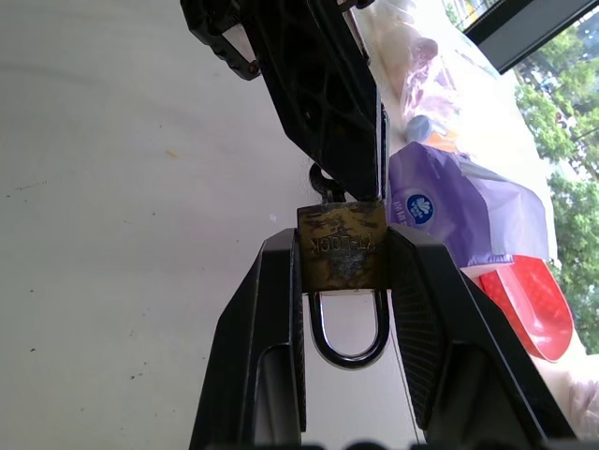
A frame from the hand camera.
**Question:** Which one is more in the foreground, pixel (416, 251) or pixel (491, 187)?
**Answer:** pixel (416, 251)

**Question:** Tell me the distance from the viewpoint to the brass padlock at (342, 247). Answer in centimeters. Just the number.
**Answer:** 9.6

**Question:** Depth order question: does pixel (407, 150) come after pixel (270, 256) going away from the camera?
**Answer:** Yes.

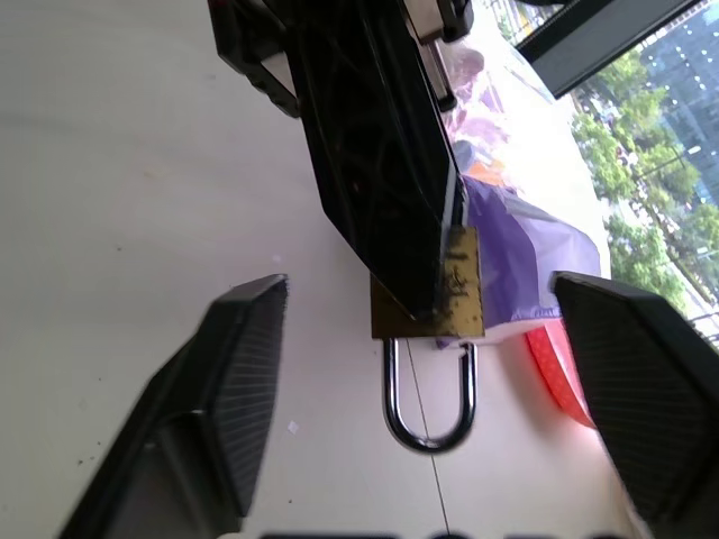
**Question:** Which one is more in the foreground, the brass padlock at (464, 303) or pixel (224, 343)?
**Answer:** pixel (224, 343)

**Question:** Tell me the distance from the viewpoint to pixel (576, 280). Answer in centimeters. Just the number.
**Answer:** 9.1

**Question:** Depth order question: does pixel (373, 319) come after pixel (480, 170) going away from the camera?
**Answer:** No.

